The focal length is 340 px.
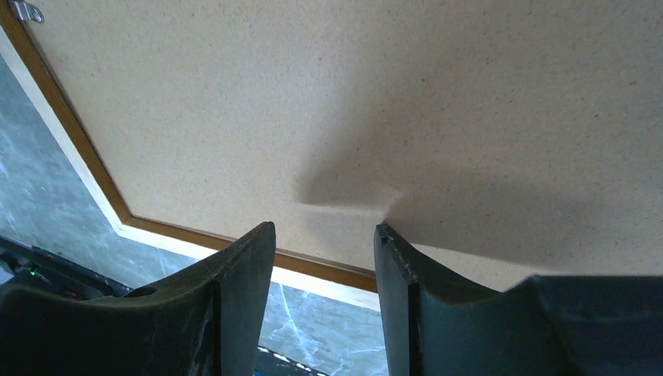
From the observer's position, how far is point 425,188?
0.129 m

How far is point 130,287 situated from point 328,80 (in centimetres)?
34.3

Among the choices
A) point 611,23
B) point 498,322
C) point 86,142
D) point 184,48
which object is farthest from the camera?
point 86,142

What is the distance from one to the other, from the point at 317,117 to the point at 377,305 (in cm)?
9.7

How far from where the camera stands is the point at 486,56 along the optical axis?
0.095 meters

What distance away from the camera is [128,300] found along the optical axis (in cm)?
6.0

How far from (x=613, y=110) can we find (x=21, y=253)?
551 mm

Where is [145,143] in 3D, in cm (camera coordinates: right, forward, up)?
(-10.3, 18.0, 2.3)

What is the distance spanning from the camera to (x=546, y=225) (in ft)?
0.386

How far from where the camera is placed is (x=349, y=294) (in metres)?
0.172

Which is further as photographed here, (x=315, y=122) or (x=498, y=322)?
(x=315, y=122)

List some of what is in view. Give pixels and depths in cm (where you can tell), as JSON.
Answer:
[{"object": "metal clip", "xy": [26, 11]}, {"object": "board", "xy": [390, 102], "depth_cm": 11.4}]

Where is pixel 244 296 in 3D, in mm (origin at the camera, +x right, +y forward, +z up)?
(-28, 100, -33)

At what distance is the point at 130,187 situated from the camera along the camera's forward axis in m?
0.210

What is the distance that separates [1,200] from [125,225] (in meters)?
0.235

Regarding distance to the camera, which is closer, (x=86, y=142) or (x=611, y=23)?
(x=611, y=23)

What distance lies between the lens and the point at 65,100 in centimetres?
18.3

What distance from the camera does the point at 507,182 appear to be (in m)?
0.114
